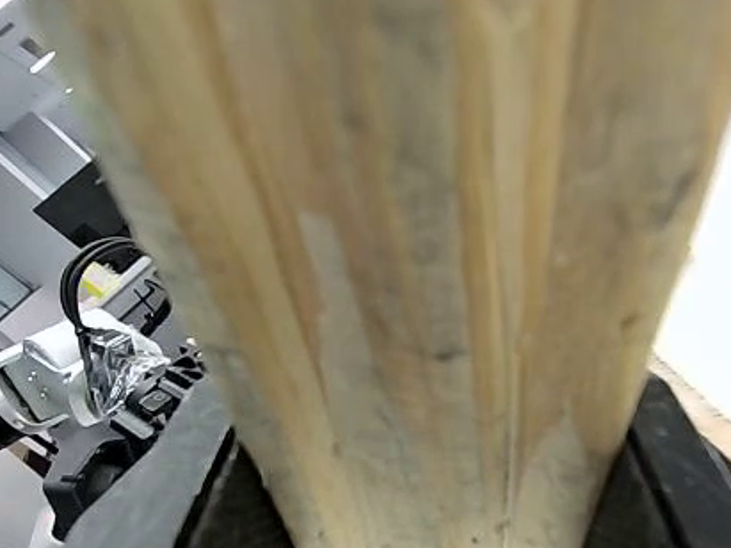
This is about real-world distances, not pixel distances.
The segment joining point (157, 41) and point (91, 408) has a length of fifteen inches.
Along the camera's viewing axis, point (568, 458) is two inches out.
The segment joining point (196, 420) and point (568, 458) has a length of two inches.
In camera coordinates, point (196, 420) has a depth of three inches.
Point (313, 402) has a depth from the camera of two inches.
